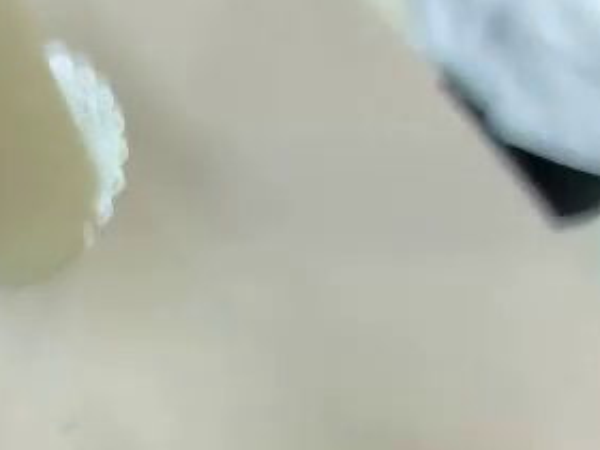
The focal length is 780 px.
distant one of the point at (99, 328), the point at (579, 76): the point at (579, 76)
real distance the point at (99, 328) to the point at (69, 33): 0.118 meters
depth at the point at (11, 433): 0.245 meters
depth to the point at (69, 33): 0.290 meters
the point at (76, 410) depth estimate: 0.248 meters
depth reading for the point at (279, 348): 0.254 meters
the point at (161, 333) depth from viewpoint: 0.255 meters
